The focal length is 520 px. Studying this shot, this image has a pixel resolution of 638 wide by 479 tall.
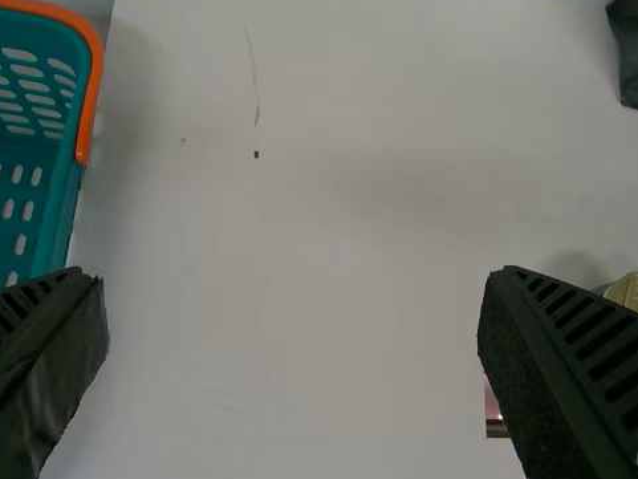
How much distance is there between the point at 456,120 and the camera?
0.466 m

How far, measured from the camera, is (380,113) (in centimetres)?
45.4

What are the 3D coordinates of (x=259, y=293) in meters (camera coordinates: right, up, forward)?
(-0.044, -0.041, 0.388)

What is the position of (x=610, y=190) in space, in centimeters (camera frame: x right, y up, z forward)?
(27.3, 4.6, 47.5)

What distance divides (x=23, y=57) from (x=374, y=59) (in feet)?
0.961

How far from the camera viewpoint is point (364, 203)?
1.395 ft

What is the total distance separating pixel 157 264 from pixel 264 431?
0.142 meters

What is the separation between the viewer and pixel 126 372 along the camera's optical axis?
0.356 m

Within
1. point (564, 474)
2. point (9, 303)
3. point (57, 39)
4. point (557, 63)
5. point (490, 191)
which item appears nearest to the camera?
point (564, 474)

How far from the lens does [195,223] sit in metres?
0.395

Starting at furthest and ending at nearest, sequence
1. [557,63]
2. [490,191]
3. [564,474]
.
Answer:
[557,63], [490,191], [564,474]

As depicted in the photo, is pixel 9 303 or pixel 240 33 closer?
pixel 9 303

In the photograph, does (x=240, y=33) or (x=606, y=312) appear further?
(x=240, y=33)

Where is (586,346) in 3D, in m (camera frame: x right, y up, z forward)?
(0.045, -0.018, 0.085)

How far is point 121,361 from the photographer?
35.7cm

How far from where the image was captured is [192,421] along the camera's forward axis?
0.354m

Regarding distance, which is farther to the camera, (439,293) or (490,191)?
(490,191)

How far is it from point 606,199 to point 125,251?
42.0 centimetres

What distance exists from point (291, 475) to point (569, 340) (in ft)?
1.012

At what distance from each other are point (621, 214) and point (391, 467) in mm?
310

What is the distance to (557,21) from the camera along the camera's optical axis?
52.5 cm

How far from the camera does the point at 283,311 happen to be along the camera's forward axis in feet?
1.271

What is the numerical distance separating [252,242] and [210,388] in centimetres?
11.1
